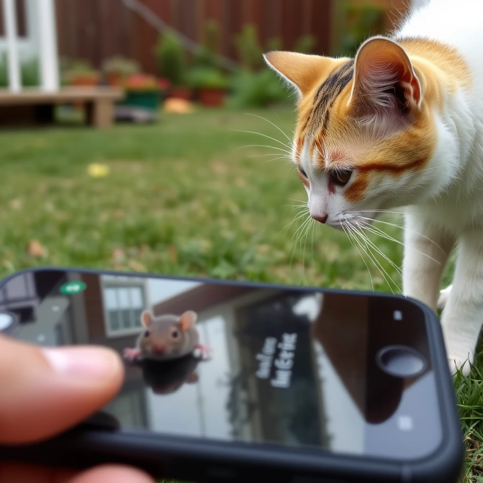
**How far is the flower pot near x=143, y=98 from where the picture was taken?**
about 4892 mm

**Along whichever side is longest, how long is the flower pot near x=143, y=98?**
about 200 mm

